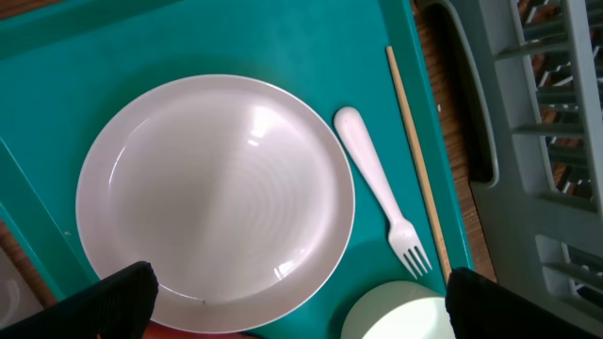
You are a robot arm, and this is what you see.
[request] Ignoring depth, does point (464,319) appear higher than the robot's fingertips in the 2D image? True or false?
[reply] False.
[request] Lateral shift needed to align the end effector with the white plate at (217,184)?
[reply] 0.06 metres left, approximately.
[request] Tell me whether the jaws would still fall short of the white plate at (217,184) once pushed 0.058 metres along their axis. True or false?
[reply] true
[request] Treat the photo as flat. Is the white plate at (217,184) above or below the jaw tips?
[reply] The white plate at (217,184) appears above the jaw tips in the photo.
